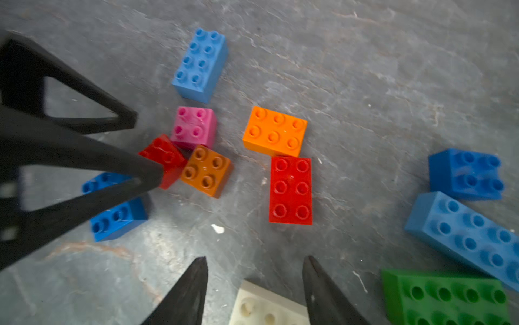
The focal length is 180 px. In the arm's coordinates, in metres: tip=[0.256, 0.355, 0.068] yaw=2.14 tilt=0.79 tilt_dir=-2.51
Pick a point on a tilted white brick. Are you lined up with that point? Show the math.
Tilted white brick: pixel (266, 303)
Where the gripper would land if it went straight down: (259, 252)
Gap right in the image ~ 0.005 m
Gap up in the image ~ -0.027 m
Image right, in the arm's axes = (cos(yaw), sin(yaw)) = (cos(2.14), sin(2.14)) = (-0.539, 0.842)
Image up, in the arm's axes = (-sin(yaw), cos(yaw)) = (-0.842, -0.539)
Move = gap right * image right + gap up * image up = 0.005 * (-0.539, 0.842) + (-0.027) * (-0.842, -0.539) = (0.020, 0.019) m
New position = tip + move = (0.256, 0.355) + (0.020, 0.019) = (0.276, 0.374) m
Distance to move = sqrt(0.020**2 + 0.019**2) = 0.028 m
Lined up (within 0.02 m)? 0.028 >= 0.02, so no
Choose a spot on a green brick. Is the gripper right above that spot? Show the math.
Green brick: pixel (446, 298)
Where the gripper would land if it went straight down: (259, 252)
Gap right in the image ~ 0.118 m
Gap up in the image ~ -0.021 m
Image right, in the arm's axes = (cos(yaw), sin(yaw)) = (cos(2.14), sin(2.14)) = (-0.539, 0.842)
Image up, in the arm's axes = (-sin(yaw), cos(yaw)) = (-0.842, -0.539)
Move = gap right * image right + gap up * image up = 0.118 * (-0.539, 0.842) + (-0.021) * (-0.842, -0.539) = (-0.046, 0.111) m
New position = tip + move = (0.256, 0.355) + (-0.046, 0.111) = (0.210, 0.466) m
Distance to move = sqrt((-0.046)**2 + 0.111**2) = 0.120 m
Lined up (within 0.02 m)? 0.120 >= 0.02, so no
